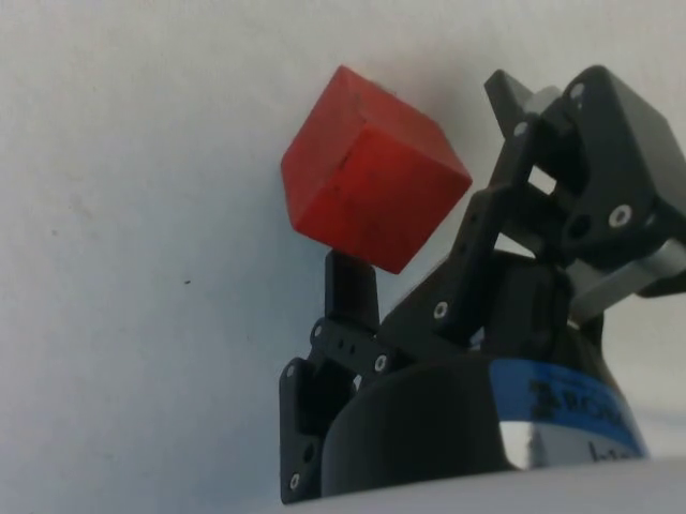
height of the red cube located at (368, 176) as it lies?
approximately 5 centimeters
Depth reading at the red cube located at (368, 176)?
approximately 22 centimeters
